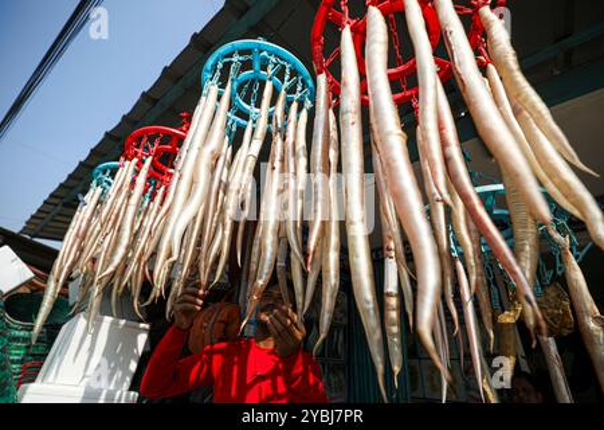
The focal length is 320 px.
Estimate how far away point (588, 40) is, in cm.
117.8
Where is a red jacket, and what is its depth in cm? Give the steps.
Position in the image: (232, 372)
Edge pixels: (148, 366), (321, 380)
Span in the image = √((321 − 148)² + (380 − 366)²) = 174 px
Physical span ≈ 62.9 cm
Depth = focal length × physical span ÷ span in the image = 320 × 62.9 ÷ 174 = 115.7 cm
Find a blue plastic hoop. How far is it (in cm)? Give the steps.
Position in the image: (258, 73)
Edge pixels: (204, 67), (312, 78)
Span in the image = √((312 − 204)² + (78 − 67)²) = 109 px
Physical span ≈ 34.5 cm
Depth = focal length × physical span ÷ span in the image = 320 × 34.5 ÷ 109 = 101.3 cm
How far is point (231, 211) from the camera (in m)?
0.797
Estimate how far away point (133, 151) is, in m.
1.315
